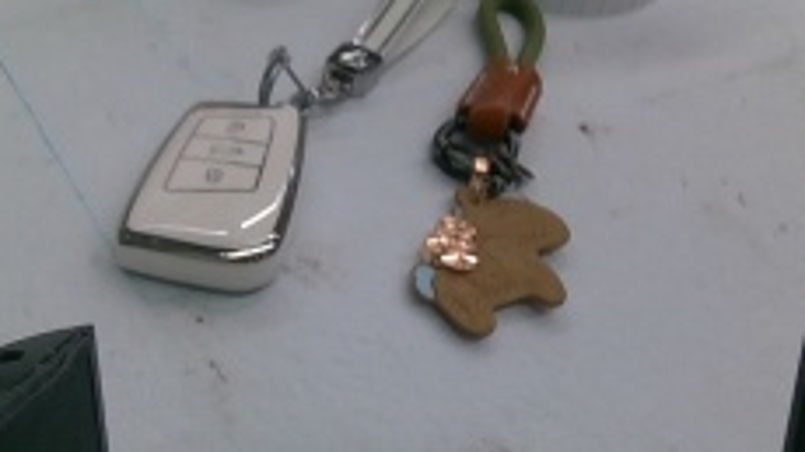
From what you can see, is the white car key fob narrow enough to fit between fingers opened to 1.7 centimeters? Write 1 for yes and 0 for no. Answer: 0
the move from the brown bear-shaped charm located at x=509, y=278 to the white car key fob located at x=204, y=222 in camera left/right, up/down, forward/back? Report lengths in cm. No need to be exact. Answer: 8 centimeters to the left; 1 centimeter up; 2 centimeters back.
